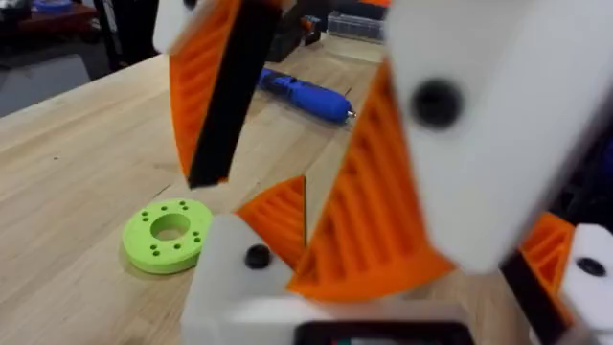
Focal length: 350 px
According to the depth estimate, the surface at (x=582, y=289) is 15 cm from the camera.
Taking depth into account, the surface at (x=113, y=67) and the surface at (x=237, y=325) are 280 cm apart.
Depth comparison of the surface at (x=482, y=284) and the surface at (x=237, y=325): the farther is the surface at (x=482, y=284).
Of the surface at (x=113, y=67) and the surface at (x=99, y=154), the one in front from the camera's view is the surface at (x=99, y=154).
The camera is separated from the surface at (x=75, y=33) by 138 cm.
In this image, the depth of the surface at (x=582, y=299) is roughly 14 cm.
